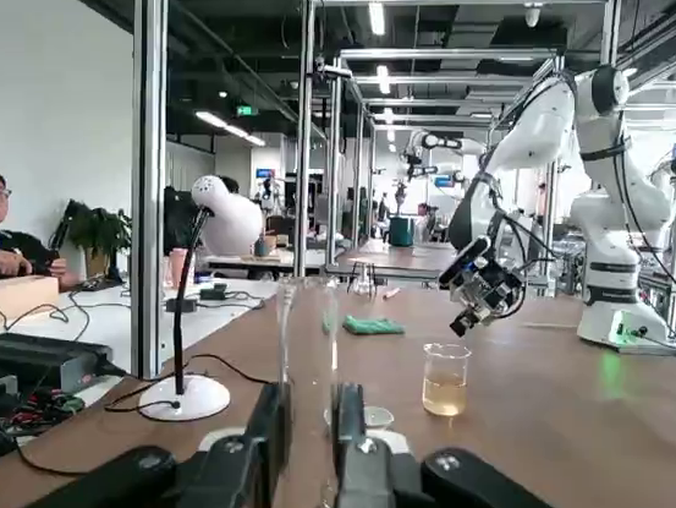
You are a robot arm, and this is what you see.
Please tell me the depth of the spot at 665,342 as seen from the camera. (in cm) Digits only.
115.0
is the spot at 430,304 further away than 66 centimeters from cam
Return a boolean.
true
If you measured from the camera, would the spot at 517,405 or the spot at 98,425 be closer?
spot at 98,425
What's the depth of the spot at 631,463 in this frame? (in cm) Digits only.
61.5
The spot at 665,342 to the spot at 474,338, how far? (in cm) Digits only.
45.7
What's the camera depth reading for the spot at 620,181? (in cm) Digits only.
108.2
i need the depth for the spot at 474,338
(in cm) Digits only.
121.5
